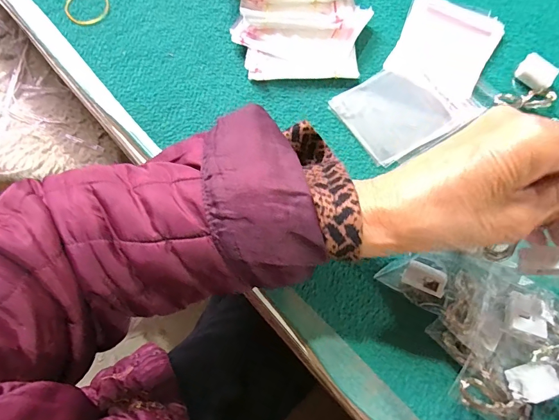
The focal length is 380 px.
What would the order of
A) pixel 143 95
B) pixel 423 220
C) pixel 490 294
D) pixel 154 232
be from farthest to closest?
pixel 143 95 > pixel 490 294 > pixel 154 232 > pixel 423 220

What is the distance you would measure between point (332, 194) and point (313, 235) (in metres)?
0.026

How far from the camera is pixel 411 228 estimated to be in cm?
19.8

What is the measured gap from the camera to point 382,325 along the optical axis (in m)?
0.263

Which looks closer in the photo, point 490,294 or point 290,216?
point 290,216

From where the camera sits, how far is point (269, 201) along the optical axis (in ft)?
0.668

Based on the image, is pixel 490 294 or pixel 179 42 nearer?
pixel 490 294

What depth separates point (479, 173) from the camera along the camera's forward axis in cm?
18.5

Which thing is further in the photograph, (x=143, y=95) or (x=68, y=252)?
(x=143, y=95)

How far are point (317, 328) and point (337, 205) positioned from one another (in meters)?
0.097

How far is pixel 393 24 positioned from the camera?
364 millimetres

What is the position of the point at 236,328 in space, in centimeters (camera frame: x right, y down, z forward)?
(-4.4, 11.9, 37.4)

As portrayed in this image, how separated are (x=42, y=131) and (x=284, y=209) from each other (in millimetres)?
461

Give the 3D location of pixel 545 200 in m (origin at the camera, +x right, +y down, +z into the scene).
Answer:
(0.129, -0.005, 0.196)

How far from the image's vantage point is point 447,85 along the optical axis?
336 mm

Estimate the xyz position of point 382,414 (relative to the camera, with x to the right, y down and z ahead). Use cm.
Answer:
(6.5, 13.0, 24.5)

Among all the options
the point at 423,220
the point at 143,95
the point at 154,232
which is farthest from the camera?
the point at 143,95

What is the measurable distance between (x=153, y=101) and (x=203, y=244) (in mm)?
167

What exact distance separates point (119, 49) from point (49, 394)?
0.955 ft

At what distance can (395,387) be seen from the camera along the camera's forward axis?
25.0cm

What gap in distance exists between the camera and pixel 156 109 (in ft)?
1.032

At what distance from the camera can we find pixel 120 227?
22.3 cm

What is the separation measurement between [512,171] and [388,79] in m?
0.181
